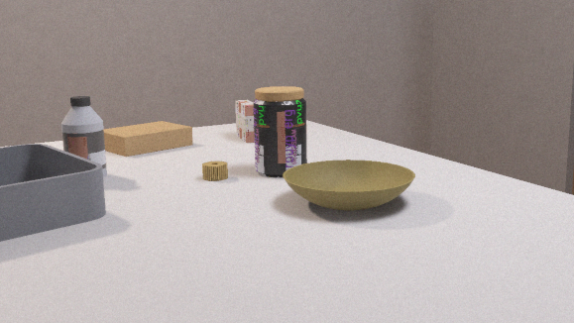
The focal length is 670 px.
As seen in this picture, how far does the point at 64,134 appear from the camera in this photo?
3.436 feet

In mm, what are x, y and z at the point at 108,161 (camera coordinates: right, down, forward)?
(-319, -1, 1200)

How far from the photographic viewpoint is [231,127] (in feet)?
4.984

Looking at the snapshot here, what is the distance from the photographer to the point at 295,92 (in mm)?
1031

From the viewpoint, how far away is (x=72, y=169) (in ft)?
3.096

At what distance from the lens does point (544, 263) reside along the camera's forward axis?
684 mm

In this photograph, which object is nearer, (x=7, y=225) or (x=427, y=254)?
(x=427, y=254)

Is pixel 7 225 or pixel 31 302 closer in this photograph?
pixel 31 302

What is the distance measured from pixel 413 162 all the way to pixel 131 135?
518mm

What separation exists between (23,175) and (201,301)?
0.544 m

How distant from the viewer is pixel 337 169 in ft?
3.238

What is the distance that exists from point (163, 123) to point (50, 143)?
0.237 m

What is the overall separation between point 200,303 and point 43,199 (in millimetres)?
308

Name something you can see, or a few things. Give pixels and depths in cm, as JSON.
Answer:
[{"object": "jar", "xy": [280, 130], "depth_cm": 103.1}, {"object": "bottle", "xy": [84, 132], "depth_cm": 104.1}, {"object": "box", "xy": [245, 120], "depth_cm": 132.7}]

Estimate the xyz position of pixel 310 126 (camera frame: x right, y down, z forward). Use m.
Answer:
(0.054, -0.080, 1.511)

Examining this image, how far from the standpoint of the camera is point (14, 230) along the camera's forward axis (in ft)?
2.607

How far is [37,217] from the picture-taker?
31.88 inches

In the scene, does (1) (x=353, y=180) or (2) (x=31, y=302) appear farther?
(1) (x=353, y=180)
